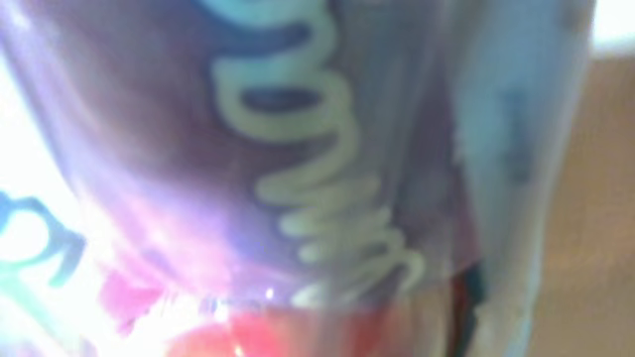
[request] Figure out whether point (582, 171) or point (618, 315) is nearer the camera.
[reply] Point (618, 315)
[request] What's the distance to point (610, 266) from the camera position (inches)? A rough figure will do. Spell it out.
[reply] Fifteen inches
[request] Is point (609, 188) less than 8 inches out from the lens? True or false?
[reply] False
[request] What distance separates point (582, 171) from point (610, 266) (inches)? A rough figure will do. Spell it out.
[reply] Five inches
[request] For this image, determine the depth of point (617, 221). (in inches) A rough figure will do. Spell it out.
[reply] Sixteen inches
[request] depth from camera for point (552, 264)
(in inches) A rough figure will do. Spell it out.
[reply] Sixteen inches
